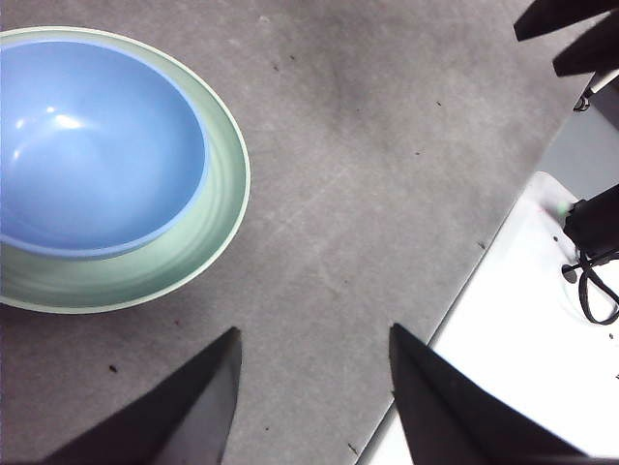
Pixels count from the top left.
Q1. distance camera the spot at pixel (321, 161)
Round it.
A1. 15 inches.

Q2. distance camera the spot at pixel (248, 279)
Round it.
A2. 12 inches.

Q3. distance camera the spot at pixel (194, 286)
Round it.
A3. 12 inches.

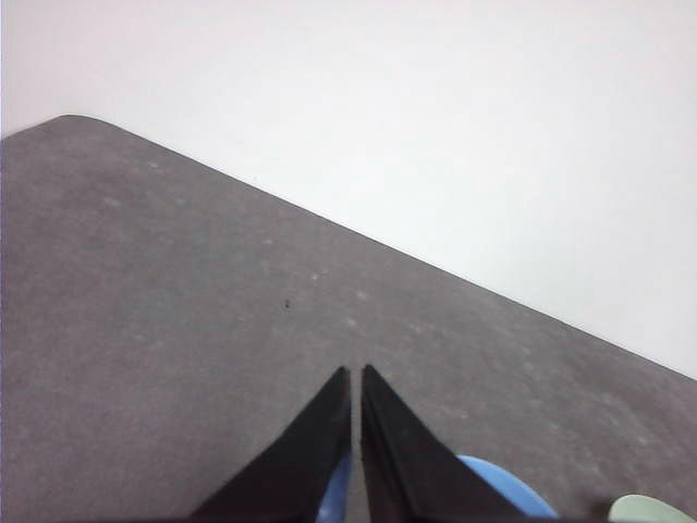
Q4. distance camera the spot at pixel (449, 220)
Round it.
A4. 31 inches.

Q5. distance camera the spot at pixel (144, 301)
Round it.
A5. 17 inches.

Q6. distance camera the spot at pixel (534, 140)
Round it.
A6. 29 inches.

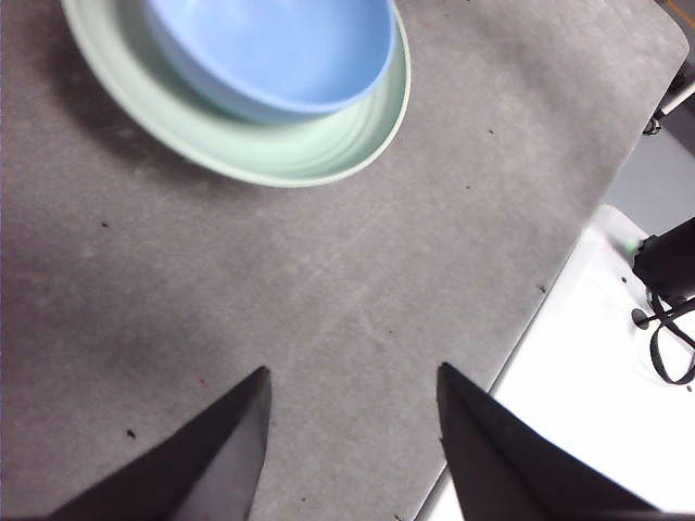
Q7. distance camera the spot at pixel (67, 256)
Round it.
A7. 11 inches.

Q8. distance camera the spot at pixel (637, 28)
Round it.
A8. 27 inches.

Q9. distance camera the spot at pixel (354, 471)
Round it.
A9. 11 inches.

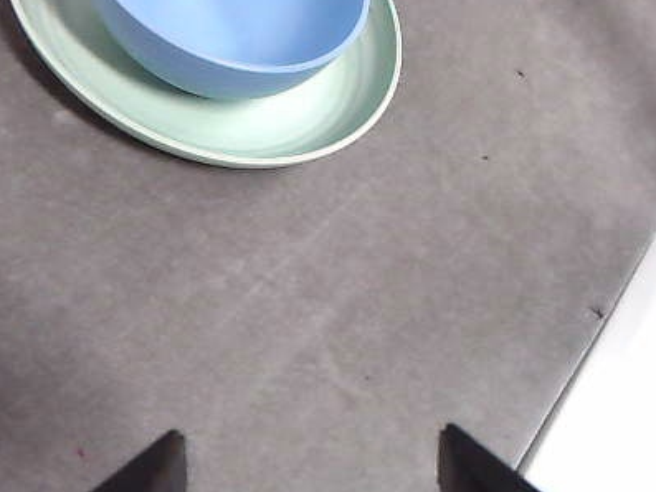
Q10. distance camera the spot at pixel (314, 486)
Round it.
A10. 12 inches.

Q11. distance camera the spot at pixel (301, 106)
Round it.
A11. 15 inches.

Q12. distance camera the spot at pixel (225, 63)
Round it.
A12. 12 inches.

